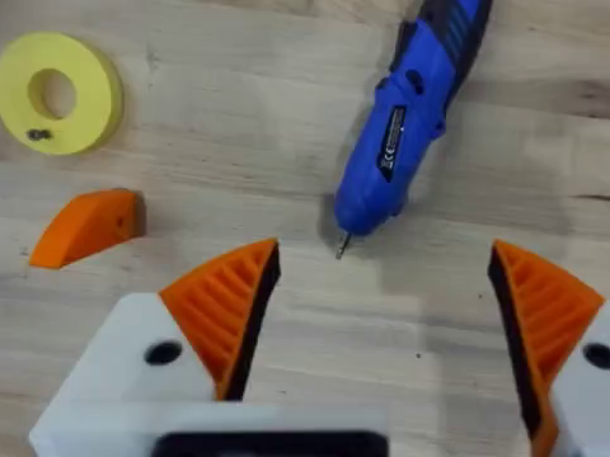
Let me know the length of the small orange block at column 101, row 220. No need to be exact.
9 centimetres
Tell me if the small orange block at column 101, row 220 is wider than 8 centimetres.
no
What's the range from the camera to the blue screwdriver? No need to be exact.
31 centimetres
